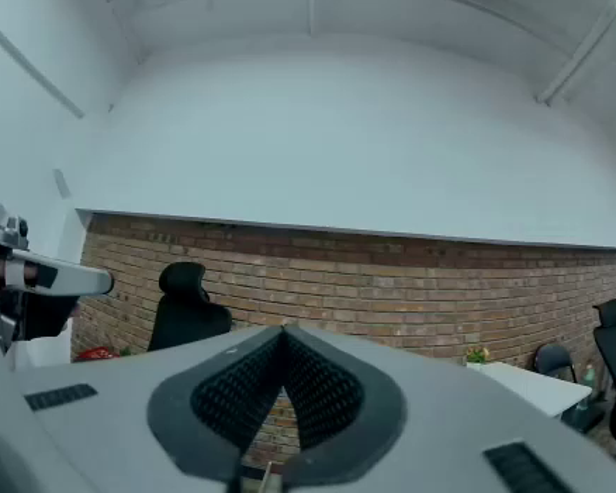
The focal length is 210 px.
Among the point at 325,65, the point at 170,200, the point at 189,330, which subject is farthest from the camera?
the point at 325,65

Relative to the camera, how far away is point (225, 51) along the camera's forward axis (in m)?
1.272

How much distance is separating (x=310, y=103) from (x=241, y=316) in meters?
1.281

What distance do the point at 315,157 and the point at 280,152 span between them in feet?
0.624

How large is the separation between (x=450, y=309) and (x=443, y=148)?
0.891 meters

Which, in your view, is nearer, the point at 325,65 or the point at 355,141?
the point at 355,141

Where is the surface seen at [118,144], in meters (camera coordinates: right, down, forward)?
(-1.392, -0.731, 1.110)

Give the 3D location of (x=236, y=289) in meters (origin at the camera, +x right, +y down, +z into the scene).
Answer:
(-0.370, 0.231, 1.079)

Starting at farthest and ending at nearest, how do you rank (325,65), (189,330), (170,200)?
(325,65) → (170,200) → (189,330)

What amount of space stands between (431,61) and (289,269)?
1918 mm

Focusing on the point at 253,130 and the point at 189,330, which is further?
the point at 253,130

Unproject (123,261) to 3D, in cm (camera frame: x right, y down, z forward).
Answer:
(-120.0, 12.6, 110.7)

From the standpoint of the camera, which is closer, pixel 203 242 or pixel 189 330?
pixel 189 330

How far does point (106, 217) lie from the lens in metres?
1.165

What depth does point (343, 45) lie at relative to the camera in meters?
1.252

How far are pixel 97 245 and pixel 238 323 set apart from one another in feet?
3.994

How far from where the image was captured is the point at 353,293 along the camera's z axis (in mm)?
1072

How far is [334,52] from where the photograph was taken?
1.232 meters

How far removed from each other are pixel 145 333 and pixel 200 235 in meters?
0.684

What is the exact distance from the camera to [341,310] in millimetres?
1056

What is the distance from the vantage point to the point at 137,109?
1.175m

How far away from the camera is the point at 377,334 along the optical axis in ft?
3.383

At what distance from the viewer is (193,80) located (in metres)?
1.205
